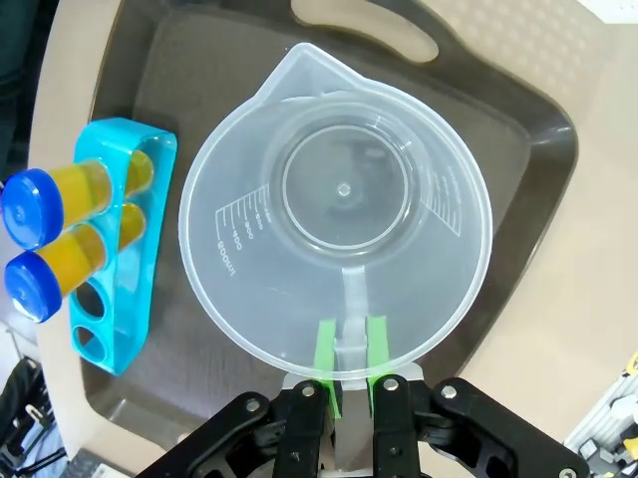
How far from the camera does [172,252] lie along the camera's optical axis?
9.38 inches

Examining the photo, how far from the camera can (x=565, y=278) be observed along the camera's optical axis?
231 millimetres

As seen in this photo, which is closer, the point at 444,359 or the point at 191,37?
the point at 191,37

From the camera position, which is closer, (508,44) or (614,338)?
(508,44)

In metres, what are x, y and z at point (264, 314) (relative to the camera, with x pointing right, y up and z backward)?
(-0.021, -0.026, -0.133)

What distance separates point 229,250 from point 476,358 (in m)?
0.222

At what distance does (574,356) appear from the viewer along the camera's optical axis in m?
0.258

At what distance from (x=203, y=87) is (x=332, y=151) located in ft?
0.296

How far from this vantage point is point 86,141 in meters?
0.159

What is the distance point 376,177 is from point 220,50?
0.121 m

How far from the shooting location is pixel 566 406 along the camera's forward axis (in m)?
0.283

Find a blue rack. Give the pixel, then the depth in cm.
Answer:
(115, 250), 17.7 cm

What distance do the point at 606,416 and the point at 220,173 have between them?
0.753m

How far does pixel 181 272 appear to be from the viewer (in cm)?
24.4

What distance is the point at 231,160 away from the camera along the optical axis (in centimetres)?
12.0

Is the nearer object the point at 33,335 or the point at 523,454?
the point at 523,454

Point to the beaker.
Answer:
(334,199)

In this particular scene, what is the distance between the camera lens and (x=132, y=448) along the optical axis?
0.354 meters

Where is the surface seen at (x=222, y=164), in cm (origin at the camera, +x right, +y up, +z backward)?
(-3.2, 2.6, -11.4)
